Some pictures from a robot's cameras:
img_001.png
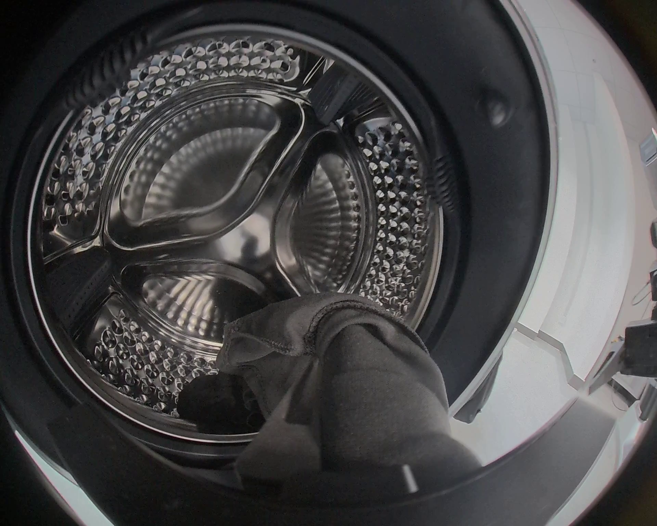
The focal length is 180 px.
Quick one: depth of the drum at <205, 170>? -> 21.2 centimeters.
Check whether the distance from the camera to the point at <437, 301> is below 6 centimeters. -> No.
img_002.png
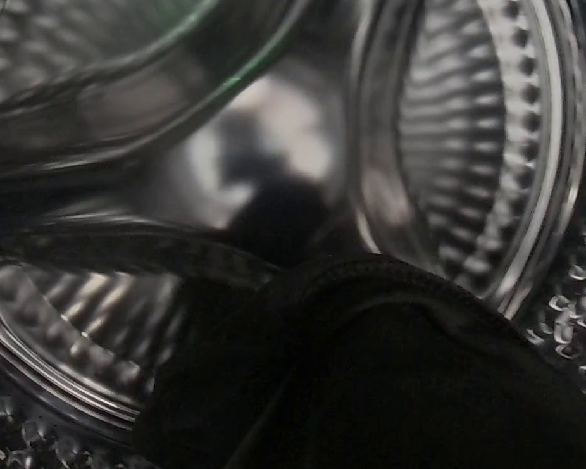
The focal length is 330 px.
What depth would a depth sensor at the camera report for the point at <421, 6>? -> 15.6 centimeters.
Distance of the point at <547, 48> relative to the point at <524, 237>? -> 16.2 centimeters.
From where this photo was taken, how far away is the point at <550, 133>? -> 21.5 centimeters.
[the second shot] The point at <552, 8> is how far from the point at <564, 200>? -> 15.9 centimeters.
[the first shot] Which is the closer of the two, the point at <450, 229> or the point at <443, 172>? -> The point at <443, 172>.
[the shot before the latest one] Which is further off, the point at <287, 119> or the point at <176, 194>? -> The point at <287, 119>.
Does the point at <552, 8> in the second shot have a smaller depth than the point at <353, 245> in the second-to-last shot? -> Yes.
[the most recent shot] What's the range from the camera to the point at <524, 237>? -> 24.3 centimeters.
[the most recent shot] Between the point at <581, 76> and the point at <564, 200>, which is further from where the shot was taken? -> The point at <564, 200>.
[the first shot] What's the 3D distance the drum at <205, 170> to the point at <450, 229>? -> 31.2 centimeters.
